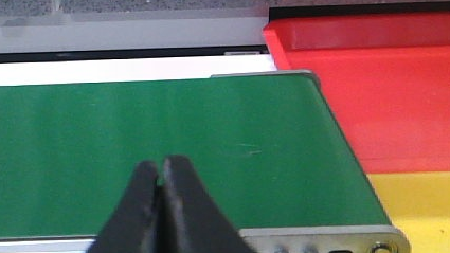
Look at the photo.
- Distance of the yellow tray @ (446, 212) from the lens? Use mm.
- It's 338 mm away.
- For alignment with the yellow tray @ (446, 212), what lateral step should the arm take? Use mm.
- 182 mm to the right or so.
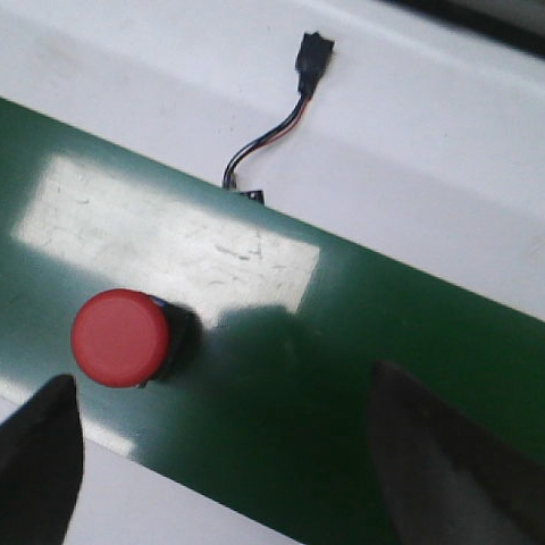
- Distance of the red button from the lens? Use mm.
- It's 179 mm away.
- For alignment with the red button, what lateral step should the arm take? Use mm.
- 35 mm to the left or so.
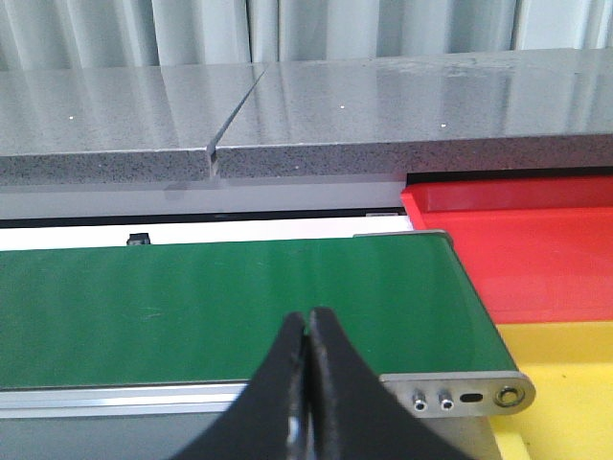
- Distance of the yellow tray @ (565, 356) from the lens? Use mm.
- It's 337 mm away.
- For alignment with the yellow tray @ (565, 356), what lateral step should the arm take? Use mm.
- 181 mm to the right or so.
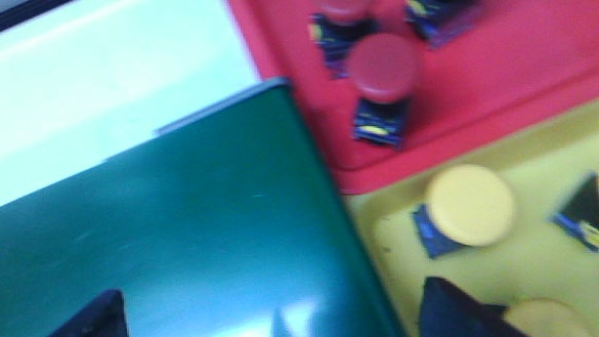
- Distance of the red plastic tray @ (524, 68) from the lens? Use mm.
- It's 325 mm away.
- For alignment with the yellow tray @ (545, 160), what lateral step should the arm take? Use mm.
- 164 mm to the right or so.
